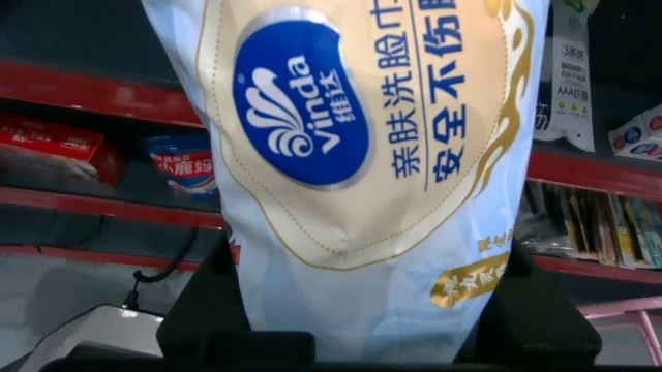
- closest to lens, the spot at (623, 64) or the spot at (42, 333): the spot at (623, 64)
- depth of the spot at (55, 219): 1.044 meters
- camera range to the spot at (203, 177): 0.692 meters
- range the spot at (55, 219) to the spot at (42, 333): 0.336 meters
- the spot at (31, 228) depth: 1.030 meters
- depth to the spot at (108, 345): 0.839 meters
- measured distance the spot at (203, 177) to the spot at (109, 328): 0.536 meters
- est. distance the spot at (623, 64) to the spot at (108, 345): 1.171 meters
